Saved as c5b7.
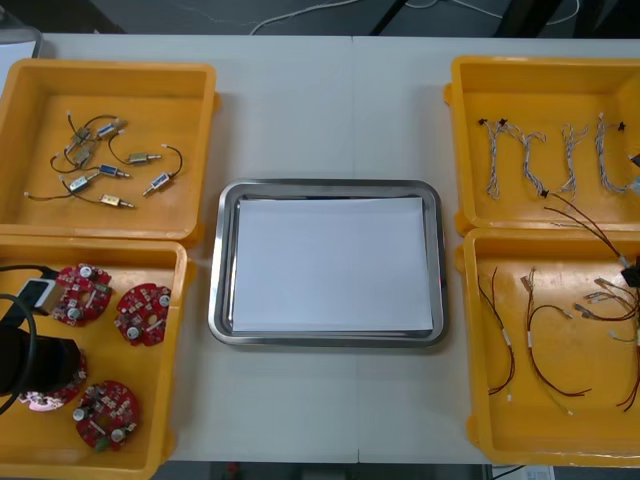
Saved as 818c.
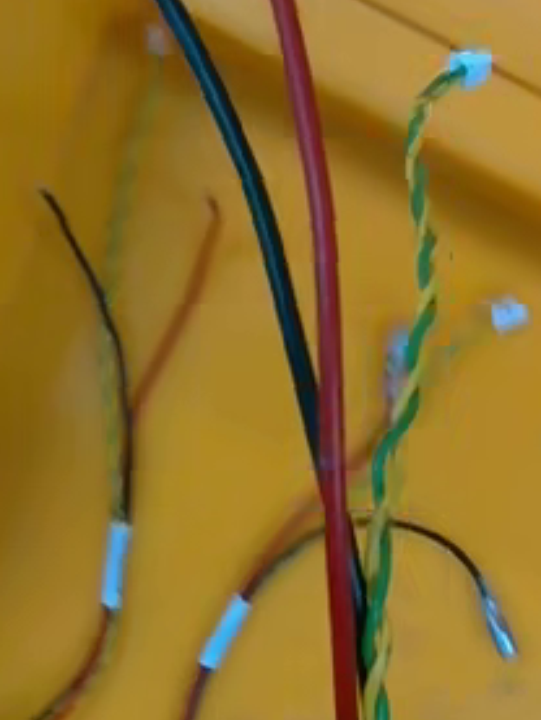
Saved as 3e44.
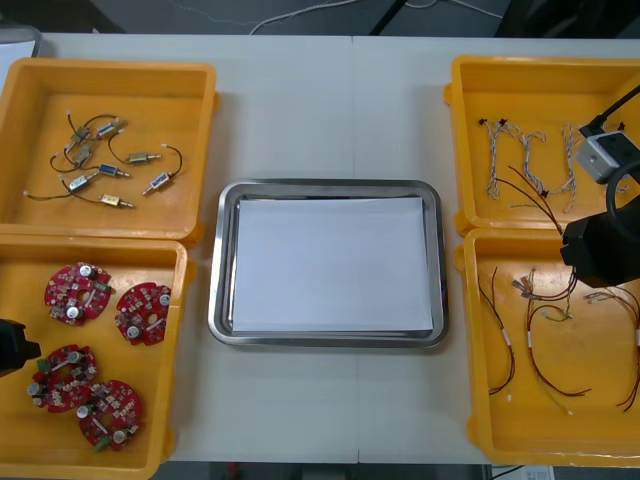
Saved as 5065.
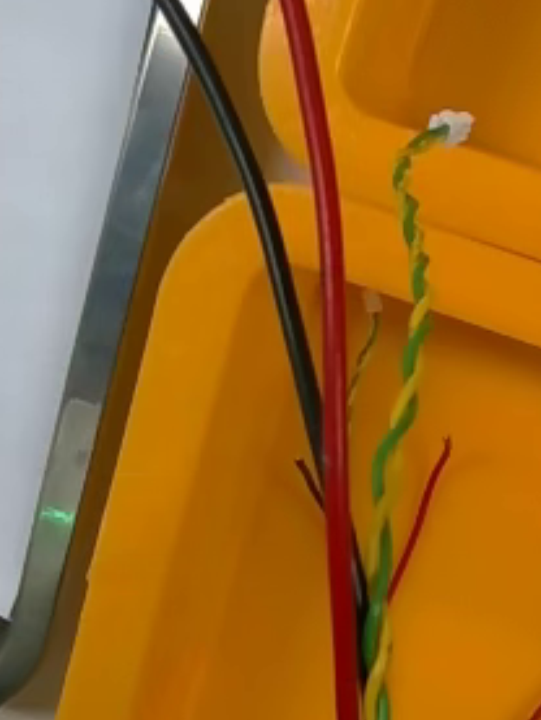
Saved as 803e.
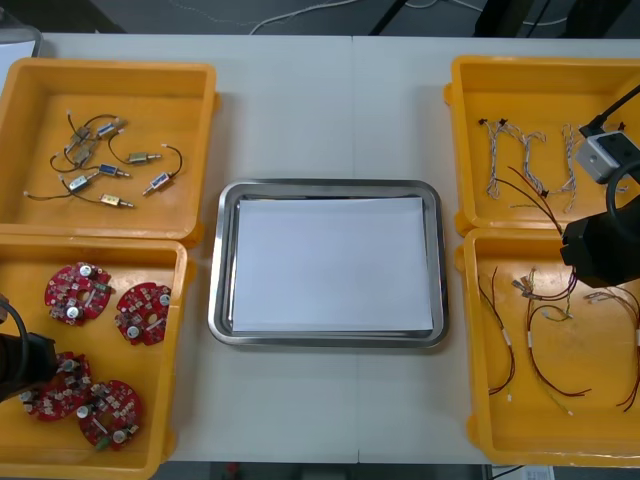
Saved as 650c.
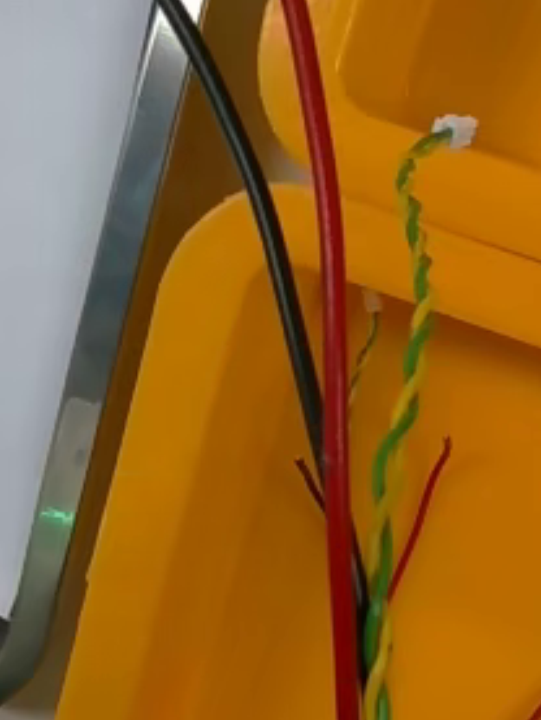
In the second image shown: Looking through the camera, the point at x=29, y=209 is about 267 mm away.
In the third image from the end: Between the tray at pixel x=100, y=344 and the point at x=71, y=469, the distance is 34 mm.
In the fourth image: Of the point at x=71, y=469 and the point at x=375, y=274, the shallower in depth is the point at x=375, y=274.
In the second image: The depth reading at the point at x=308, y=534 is 264 mm.
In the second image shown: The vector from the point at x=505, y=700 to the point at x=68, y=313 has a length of 153 mm.
